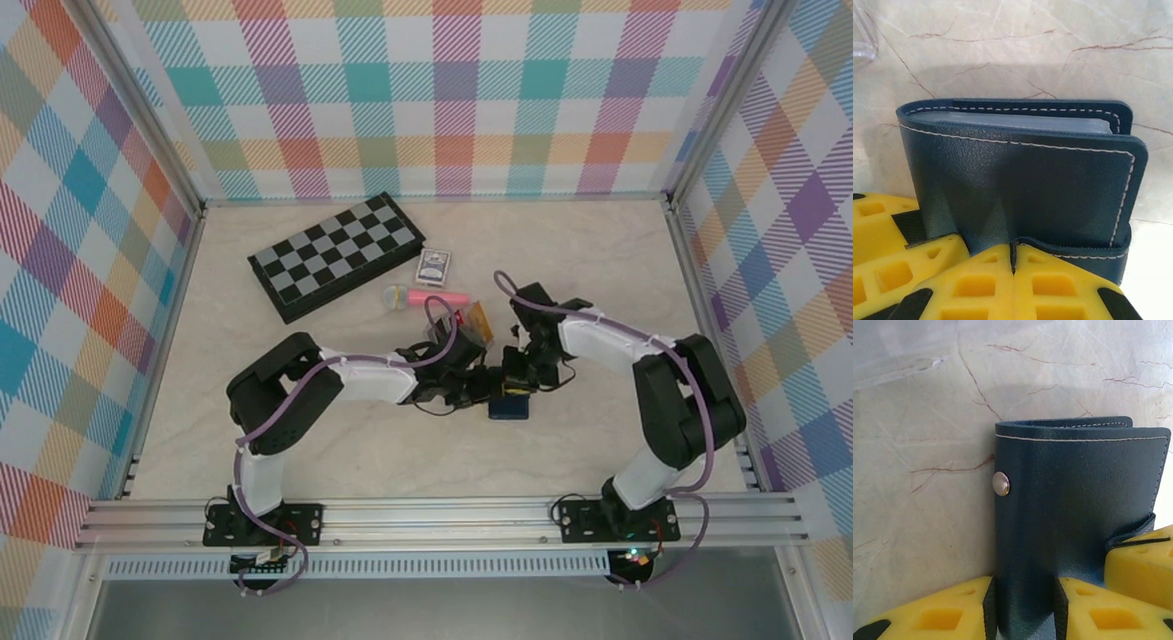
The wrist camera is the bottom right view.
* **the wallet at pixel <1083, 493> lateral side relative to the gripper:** right
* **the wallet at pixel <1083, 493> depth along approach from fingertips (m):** 0.007
